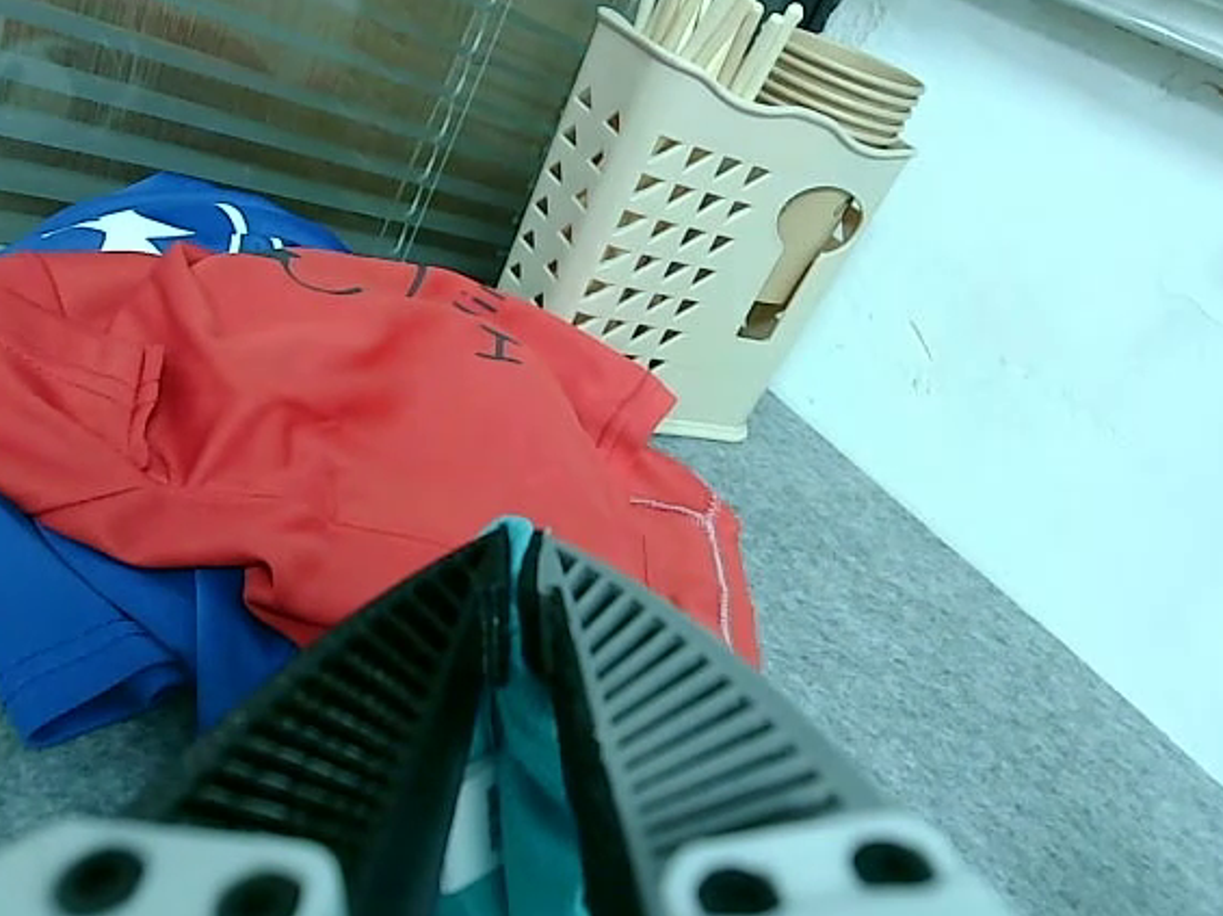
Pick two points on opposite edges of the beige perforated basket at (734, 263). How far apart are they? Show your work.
Actual size ~ 15.0 cm
Edges: (540, 176), (814, 301)
Size in the image = sqrt((814 - 540)**2 + (301 - 176)**2) = 301 px
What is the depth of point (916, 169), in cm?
55.8
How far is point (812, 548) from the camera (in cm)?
44.6
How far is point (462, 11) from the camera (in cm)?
49.4
